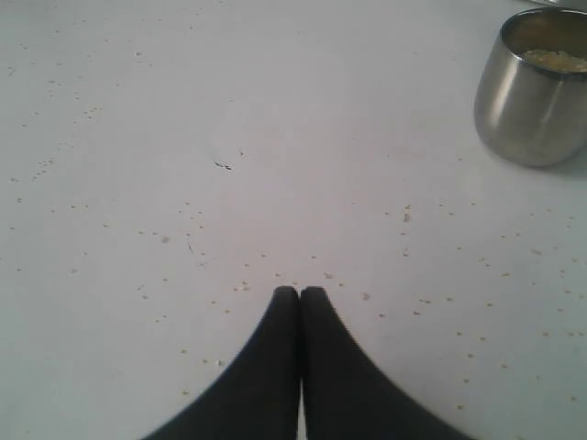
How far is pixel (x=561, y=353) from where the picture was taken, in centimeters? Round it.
approximately 22 centimeters
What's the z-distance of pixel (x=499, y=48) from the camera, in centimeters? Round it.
approximately 26 centimeters
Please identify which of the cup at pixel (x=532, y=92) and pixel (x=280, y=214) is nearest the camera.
the cup at pixel (x=532, y=92)
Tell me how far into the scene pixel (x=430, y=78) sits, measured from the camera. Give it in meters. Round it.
approximately 0.36 meters
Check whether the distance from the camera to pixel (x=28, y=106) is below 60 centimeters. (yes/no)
yes
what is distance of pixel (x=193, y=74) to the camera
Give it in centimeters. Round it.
approximately 39 centimeters
